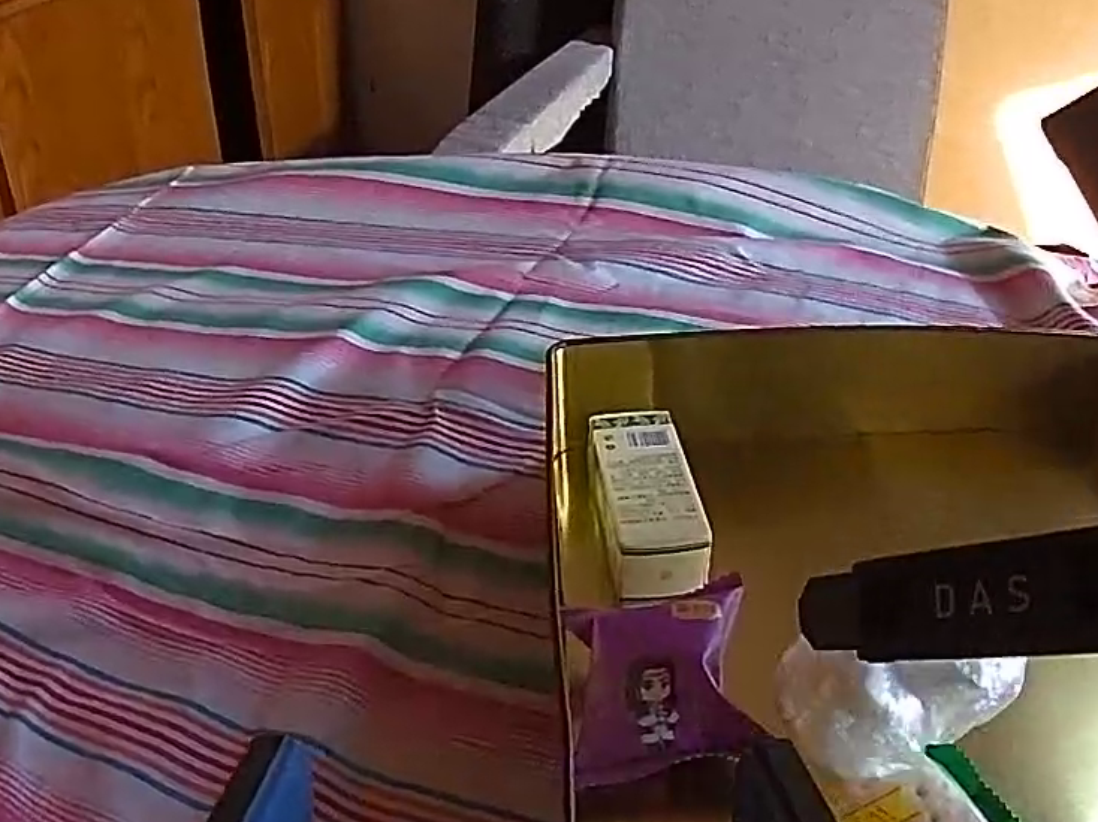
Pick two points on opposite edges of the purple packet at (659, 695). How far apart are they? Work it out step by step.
Actual size ≈ 4.7 cm
Endpoints: (645, 603), (670, 765)
Apparent size = √((670 - 645)² + (765 - 603)²) = 164 px
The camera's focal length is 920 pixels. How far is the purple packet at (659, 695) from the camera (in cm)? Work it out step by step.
Distance from the camera = focal length × actual size / apparent size = 920 × 4.7 / 164 = 26.4 cm
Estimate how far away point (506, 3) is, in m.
1.042
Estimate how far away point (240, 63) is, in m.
1.072
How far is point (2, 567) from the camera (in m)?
0.338
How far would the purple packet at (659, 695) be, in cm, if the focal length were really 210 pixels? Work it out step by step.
Distance from the camera = focal length × actual size / apparent size = 210 × 4.7 / 164 = 6.0 cm
